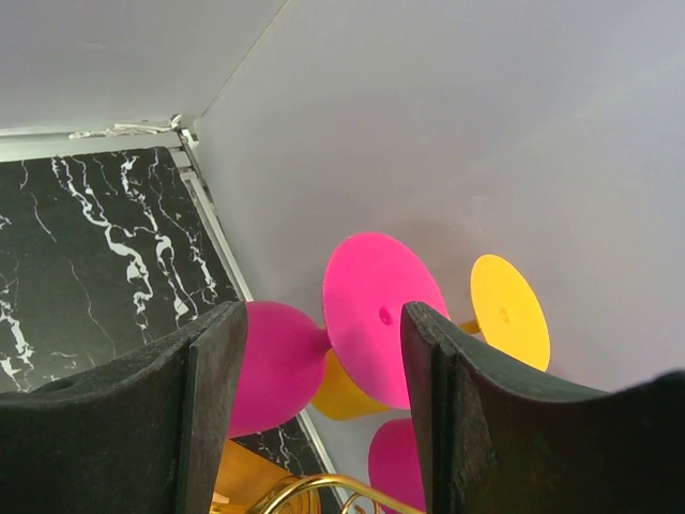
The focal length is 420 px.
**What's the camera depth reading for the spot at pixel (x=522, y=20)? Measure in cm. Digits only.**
28.5

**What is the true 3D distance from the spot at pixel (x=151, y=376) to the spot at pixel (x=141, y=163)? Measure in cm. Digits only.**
48.3

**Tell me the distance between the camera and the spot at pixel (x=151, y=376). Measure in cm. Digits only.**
7.9

